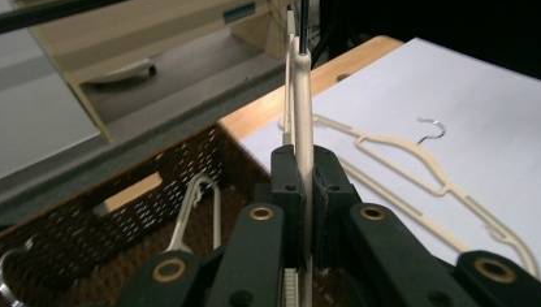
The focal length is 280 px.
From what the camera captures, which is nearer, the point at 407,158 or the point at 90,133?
the point at 407,158

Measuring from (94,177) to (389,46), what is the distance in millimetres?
1285

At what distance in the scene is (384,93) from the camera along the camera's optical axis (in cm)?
58.0

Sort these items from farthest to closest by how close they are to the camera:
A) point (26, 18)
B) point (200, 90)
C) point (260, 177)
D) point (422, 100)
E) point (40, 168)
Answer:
point (200, 90), point (40, 168), point (26, 18), point (422, 100), point (260, 177)

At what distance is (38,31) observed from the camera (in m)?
1.047

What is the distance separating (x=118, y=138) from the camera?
1.432 meters

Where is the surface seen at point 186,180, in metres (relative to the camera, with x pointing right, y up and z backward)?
(-0.112, -0.036, -0.379)

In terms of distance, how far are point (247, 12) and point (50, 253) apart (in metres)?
1.552

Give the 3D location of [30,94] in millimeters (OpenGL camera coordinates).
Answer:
(-942, 232, -1103)

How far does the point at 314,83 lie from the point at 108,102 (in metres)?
1.464

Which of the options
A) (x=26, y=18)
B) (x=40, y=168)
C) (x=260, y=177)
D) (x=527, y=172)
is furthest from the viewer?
(x=40, y=168)

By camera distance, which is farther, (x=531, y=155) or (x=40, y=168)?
(x=40, y=168)

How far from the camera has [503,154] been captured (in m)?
0.451

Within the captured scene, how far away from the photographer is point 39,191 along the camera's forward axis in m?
1.225

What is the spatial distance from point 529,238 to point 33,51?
147.1 cm

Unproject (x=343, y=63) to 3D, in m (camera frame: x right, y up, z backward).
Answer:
(0.184, 0.226, -0.702)

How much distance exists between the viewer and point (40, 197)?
1.209 m

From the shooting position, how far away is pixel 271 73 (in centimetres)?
176.2

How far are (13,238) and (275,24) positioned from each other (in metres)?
1.726

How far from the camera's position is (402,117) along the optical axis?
20.65 inches

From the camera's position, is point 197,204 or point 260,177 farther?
point 197,204

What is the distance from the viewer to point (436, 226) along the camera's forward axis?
1.204 feet

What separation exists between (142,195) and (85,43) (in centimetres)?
113.8
